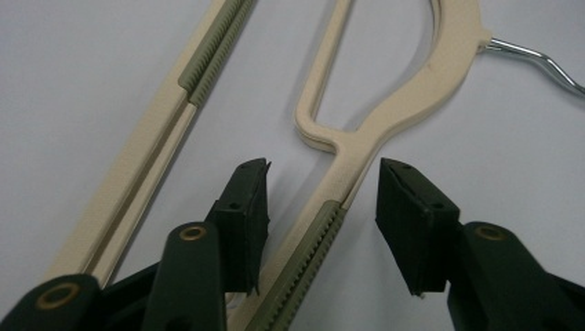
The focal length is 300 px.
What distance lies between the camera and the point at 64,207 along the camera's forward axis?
0.371 feet

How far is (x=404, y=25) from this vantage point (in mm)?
151

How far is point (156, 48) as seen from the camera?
0.465 feet

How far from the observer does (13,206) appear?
113mm

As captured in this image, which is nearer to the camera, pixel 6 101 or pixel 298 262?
pixel 298 262

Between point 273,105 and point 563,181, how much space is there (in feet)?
0.407

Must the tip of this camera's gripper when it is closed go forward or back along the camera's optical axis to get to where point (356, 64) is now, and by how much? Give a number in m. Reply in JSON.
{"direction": "forward", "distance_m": 0.028}

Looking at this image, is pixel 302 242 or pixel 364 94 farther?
pixel 364 94

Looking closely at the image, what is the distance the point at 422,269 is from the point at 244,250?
0.139ft

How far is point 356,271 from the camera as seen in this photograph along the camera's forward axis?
0.107m

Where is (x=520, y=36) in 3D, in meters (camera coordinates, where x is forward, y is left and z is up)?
(0.149, -0.115, 0.065)

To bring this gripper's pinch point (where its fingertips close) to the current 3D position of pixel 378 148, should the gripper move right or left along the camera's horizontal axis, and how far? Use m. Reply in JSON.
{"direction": "right", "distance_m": 0.026}

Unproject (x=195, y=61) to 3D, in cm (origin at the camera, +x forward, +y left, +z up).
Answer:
(13.4, 4.4, 4.7)

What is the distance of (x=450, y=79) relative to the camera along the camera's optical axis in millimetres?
133

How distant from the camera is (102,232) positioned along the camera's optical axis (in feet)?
0.353

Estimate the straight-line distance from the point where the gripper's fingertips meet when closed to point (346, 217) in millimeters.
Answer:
16

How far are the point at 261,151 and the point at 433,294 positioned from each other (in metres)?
0.079

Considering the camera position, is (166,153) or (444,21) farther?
(444,21)

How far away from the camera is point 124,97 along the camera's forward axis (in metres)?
0.132

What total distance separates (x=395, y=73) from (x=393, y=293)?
9.5cm

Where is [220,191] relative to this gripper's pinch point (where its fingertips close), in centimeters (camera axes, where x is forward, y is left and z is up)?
(0.3, 3.8, -0.2)

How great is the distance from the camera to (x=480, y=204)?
11.7 centimetres

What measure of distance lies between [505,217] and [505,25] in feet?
0.334

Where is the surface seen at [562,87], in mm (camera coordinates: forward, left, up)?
(139, -126, 36)

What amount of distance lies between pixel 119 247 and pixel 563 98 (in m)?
0.198
